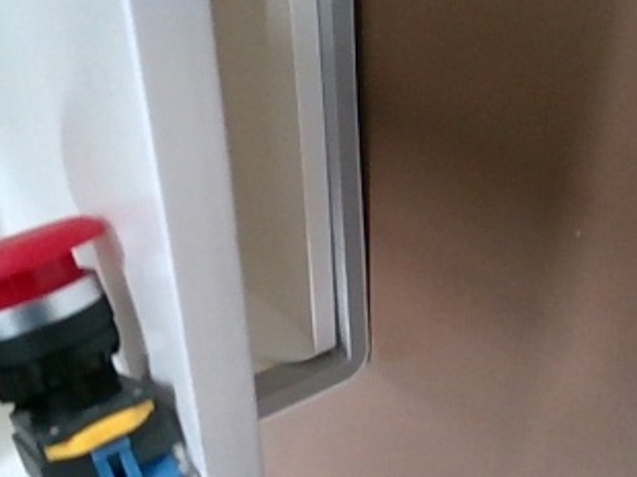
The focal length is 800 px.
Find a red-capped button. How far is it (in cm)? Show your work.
Position in the image: (31, 264)
Opposite edges: (6, 236), (29, 298)
Size in pixels = sqrt((29 - 6)^2 + (298 - 236)^2) = 66 px
True size ≈ 1.2 cm
Distance from the camera = focal length * true size / size in pixels = 800 * 1.2 / 66 = 14.5 cm
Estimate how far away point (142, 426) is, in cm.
15.5
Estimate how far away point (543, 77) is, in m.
0.25
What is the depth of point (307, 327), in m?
0.39
